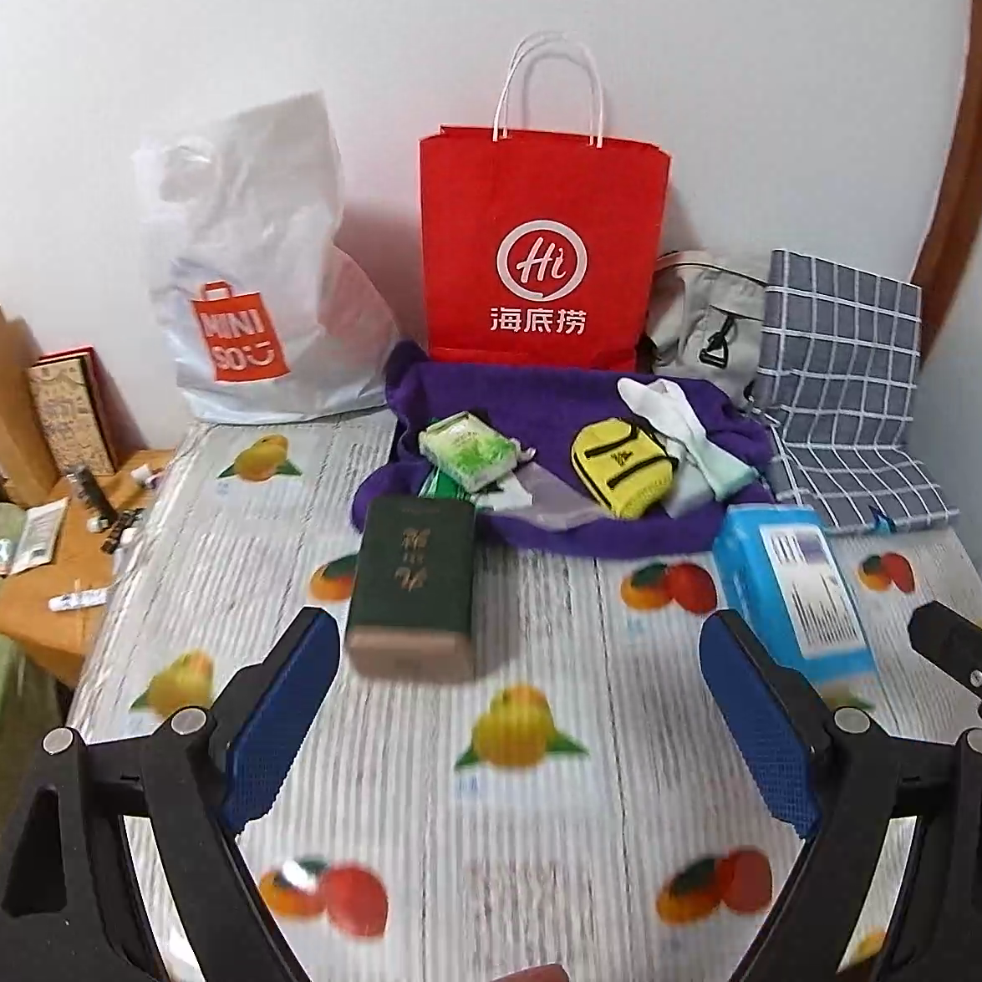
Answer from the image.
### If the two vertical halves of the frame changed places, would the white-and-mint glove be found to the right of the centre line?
no

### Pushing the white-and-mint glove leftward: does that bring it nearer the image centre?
yes

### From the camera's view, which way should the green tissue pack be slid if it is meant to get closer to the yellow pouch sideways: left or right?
right

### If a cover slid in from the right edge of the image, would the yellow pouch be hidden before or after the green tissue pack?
before

